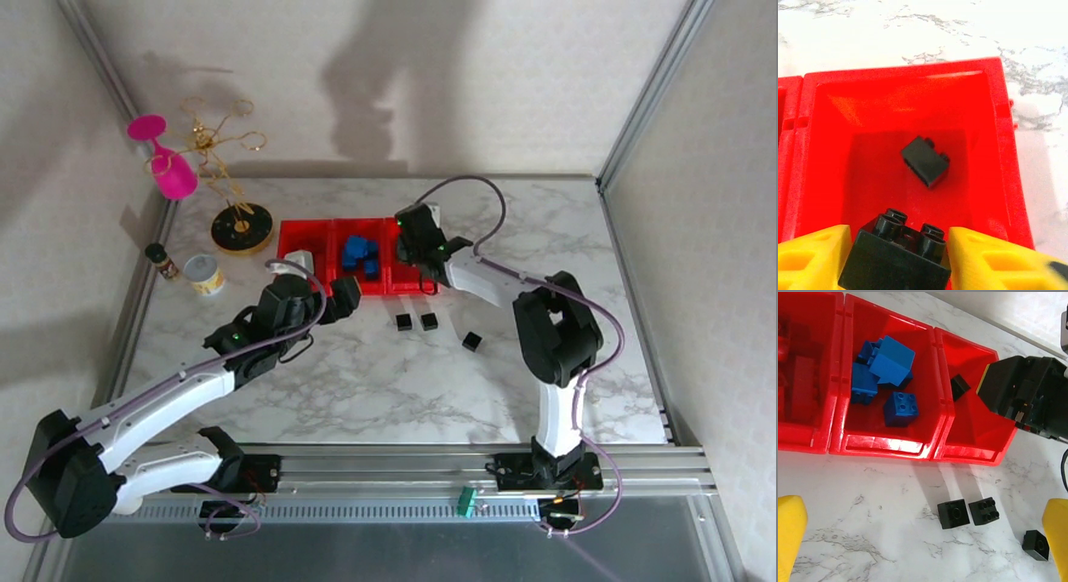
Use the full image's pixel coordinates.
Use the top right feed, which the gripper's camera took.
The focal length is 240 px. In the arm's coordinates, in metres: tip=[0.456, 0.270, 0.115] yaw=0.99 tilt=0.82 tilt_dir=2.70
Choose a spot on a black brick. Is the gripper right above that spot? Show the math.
Black brick: pixel (897, 257)
Going straight down, the gripper lands at: (899, 238)
Gap right in the image ≈ 0.002 m
Gap up in the image ≈ -0.006 m
Image right, in the arm's axes = (cos(yaw), sin(yaw)) = (cos(0.99), sin(0.99)) = (0.549, 0.836)
Image up, in the arm's axes = (-sin(yaw), cos(yaw)) = (-0.836, 0.549)
Move = gap right · image right + gap up · image up = 0.002 · (0.549, 0.836) + (-0.006) · (-0.836, 0.549) = (0.006, -0.002) m
Target = tip + move = (0.456, 0.270) + (0.006, -0.002) = (0.462, 0.268) m
Distance to move = √(0.006² + (-0.002)²) = 0.006 m
Lined up (within 0.02 m)? 0.006 < 0.02, so yes
